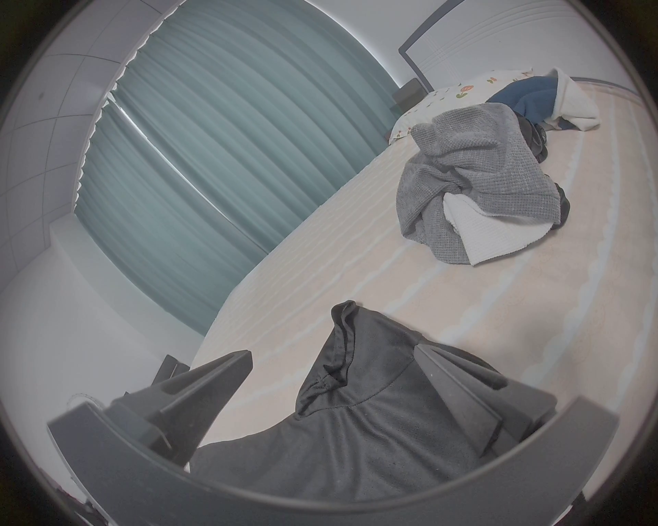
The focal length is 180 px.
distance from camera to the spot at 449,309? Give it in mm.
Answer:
158 mm
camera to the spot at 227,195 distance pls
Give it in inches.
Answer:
48.3 in
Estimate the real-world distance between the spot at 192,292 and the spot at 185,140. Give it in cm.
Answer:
149.7 cm
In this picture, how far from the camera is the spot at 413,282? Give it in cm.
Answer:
21.6 cm
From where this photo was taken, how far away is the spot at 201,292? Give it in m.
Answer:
1.668 m
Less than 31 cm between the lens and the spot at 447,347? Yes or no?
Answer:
yes
